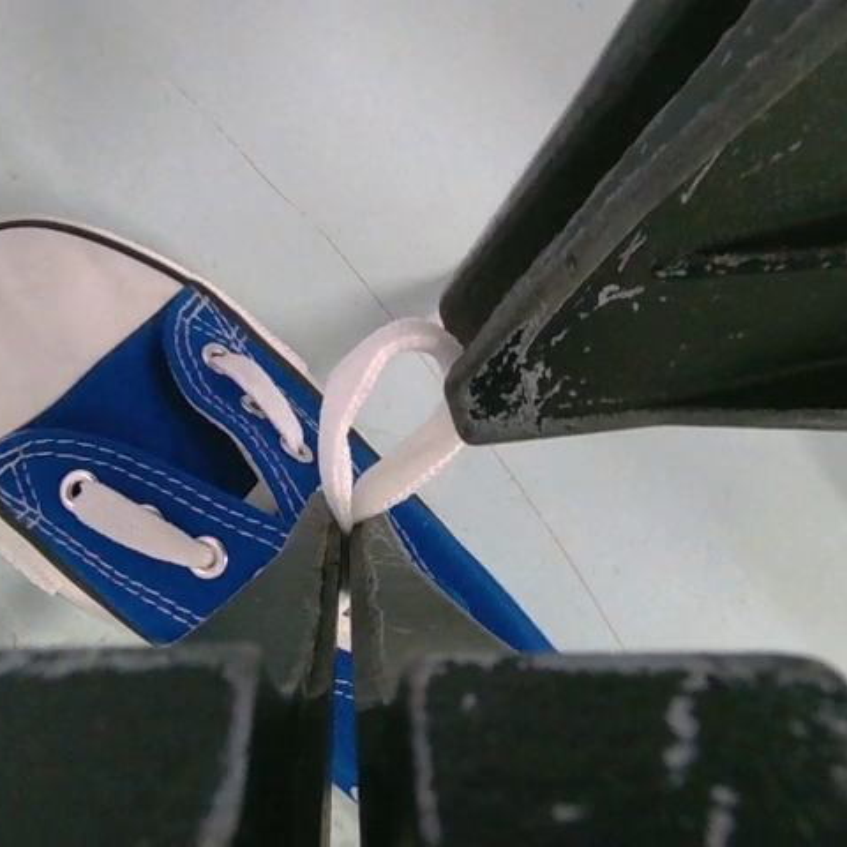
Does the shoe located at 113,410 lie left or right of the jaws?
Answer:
left
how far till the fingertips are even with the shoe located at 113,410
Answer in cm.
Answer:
3.6
